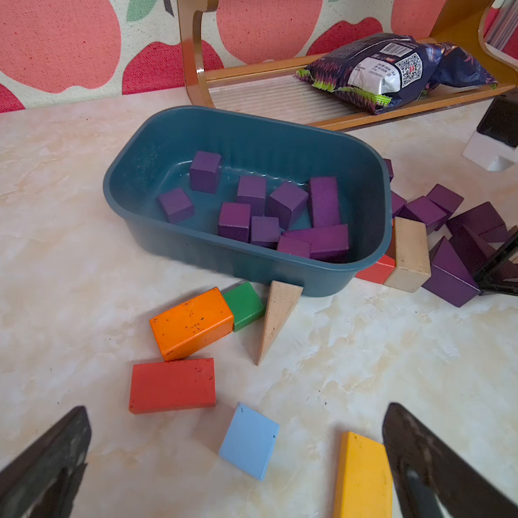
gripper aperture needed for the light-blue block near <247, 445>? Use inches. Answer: 1.1 in
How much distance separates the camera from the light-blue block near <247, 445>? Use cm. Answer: 17.6 cm
